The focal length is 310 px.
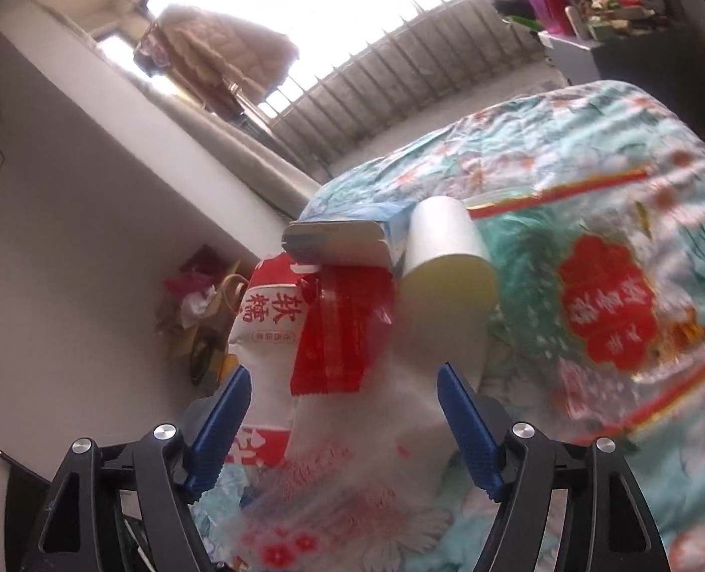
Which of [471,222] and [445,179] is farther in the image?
[445,179]

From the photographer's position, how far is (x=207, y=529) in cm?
20.9

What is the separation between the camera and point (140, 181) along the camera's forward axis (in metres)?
0.907

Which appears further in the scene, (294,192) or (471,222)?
(294,192)

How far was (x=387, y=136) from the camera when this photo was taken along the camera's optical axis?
210.6 cm

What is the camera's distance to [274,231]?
124.2 cm

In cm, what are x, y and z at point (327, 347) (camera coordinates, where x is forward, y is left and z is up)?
(18.2, 1.5, -3.7)

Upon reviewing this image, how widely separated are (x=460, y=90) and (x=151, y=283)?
2229mm

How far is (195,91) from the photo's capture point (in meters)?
1.292

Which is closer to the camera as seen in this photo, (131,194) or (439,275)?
(439,275)

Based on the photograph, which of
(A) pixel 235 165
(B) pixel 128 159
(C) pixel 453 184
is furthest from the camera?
(A) pixel 235 165

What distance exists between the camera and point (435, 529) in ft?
0.437

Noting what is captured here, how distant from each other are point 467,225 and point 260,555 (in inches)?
11.81

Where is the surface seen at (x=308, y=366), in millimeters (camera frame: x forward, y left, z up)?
(181, 26, -48)

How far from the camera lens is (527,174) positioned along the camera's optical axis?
23.2 cm

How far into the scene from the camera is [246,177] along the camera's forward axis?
47.36 inches

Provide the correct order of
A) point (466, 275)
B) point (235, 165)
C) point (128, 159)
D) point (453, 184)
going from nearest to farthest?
point (466, 275) < point (453, 184) < point (128, 159) < point (235, 165)

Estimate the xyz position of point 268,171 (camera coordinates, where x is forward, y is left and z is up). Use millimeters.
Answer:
(1218, 352, 487)

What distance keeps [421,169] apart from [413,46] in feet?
6.306

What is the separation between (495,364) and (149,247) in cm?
130.8

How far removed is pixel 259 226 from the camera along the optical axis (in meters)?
1.189

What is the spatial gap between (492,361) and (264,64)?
70.13 inches

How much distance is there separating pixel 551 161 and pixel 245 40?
178.7 cm
